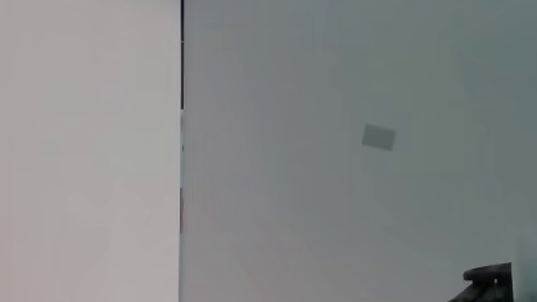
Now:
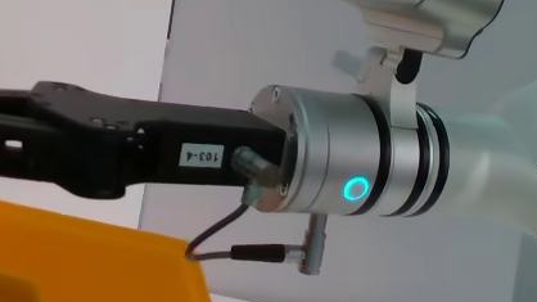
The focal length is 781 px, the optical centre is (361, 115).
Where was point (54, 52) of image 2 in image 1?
[60, 187]
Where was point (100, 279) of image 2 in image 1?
out of view
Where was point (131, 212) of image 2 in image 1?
out of view
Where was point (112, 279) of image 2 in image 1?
out of view
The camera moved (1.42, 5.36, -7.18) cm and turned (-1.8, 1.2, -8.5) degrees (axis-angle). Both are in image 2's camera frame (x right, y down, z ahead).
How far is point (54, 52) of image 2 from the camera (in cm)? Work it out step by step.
Match in image 1: (60, 187)
Lens distortion: small
Without the rotation = (60, 187) rotated by (1.8, -1.2, 8.5) degrees = (36, 116)
Shift in y = 116 - 52 = 64 px
Pixels from centre = 116 - 115 = 1 px
Depth = (focal length × move down - pixels from centre × move ahead) / shift = (781 × 5.36 - 1 × (-7.18)) / 64 = (4186.16 - (-7.18)) / 64 = 4193.34 / 64 = 65.5 cm
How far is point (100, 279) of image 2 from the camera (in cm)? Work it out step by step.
Match in image 1: out of view, so can't triangulate
Depth ≈ 48.2 cm
